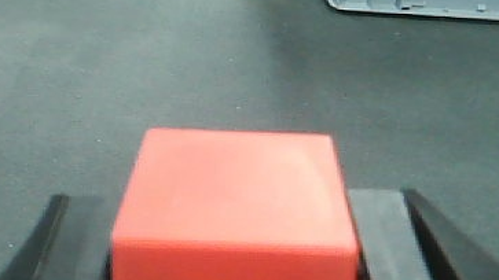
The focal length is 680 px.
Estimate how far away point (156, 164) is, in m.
0.104
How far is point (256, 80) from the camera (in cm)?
69.3
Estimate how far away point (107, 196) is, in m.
0.499
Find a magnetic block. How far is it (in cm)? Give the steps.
Pixel: (235, 240)
Edge pixels: (113, 266), (356, 266)
Size in the image = 356 - 113 = 243 px
Real size ≈ 3.1 cm
Depth = focal length × real size / size in the image = 680 × 3.1 / 243 = 8.7 cm
